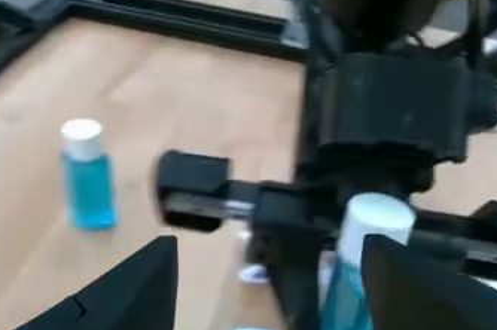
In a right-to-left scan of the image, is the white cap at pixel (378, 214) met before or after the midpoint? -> before
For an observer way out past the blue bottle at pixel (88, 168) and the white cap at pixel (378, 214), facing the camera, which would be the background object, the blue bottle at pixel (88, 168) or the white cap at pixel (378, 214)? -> the white cap
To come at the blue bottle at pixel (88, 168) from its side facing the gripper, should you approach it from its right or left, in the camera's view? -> right
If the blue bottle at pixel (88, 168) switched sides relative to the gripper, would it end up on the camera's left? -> no
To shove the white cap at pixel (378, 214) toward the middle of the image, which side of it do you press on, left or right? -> right
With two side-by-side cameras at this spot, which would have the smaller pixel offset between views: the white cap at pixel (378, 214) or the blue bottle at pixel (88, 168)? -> the blue bottle
